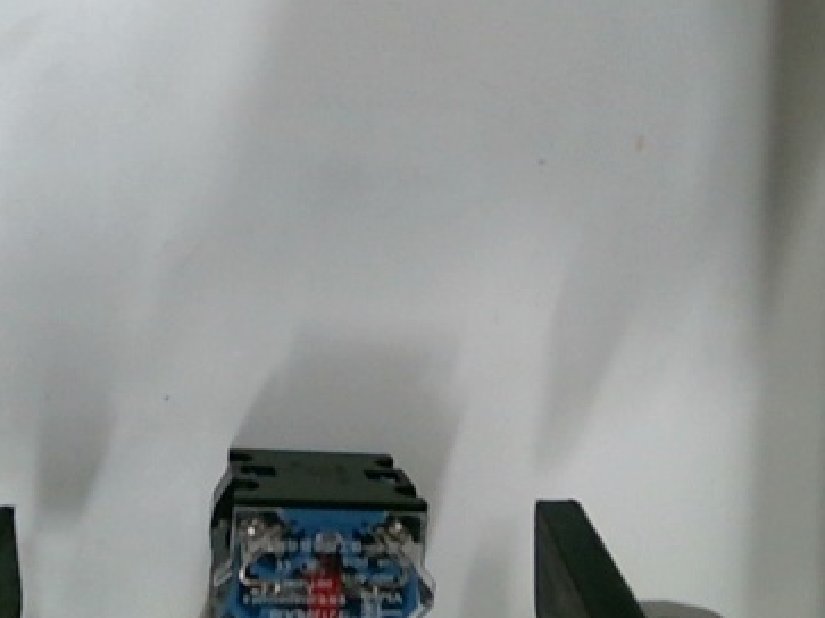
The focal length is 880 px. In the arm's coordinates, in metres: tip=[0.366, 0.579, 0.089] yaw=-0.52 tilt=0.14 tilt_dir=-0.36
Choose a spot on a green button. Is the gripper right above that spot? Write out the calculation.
Green button: at (319, 589)
Going straight down, the gripper lands at: (276, 521)
Gap right in the image ≈ 0.005 m
Gap up in the image ≈ -0.002 m
Image right, in the arm's axes = (cos(yaw), sin(yaw)) = (cos(-0.52), sin(-0.52)) = (0.868, -0.497)
Image up, in the arm's axes = (-sin(yaw), cos(yaw)) = (0.497, 0.868)
Move = gap right * image right + gap up * image up = 0.005 * (0.868, -0.497) + (-0.002) * (0.497, 0.868) = (0.003, -0.004) m
Target = tip + move = (0.366, 0.579) + (0.003, -0.004) = (0.369, 0.575) m
Length of the move = sqrt(0.003^2 + (-0.004)^2) = 0.005 m
Lined up (within 0.02 m)? 0.005 < 0.02, so yes
